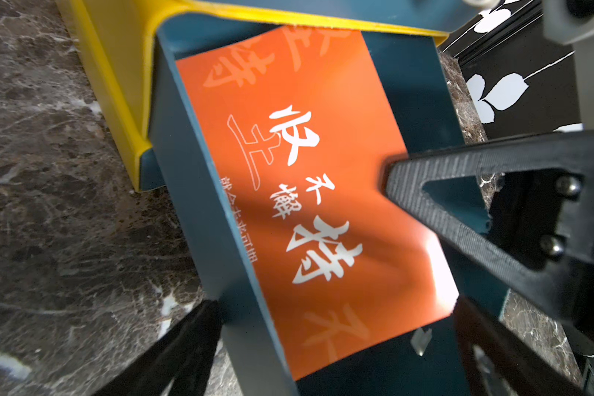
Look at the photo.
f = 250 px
For the big-lettered orange postcard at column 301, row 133, what's the left/right correction for the gripper (cm)? Digits only. Positive means right. -1.3
For the drawer at column 234, row 281, what's the left/right correction for the gripper (cm)? Digits only. Use signs: + is right. -3.0
In the direction the gripper is pointing, how far off is the big-lettered orange postcard (cm)? Digits only. 3.6
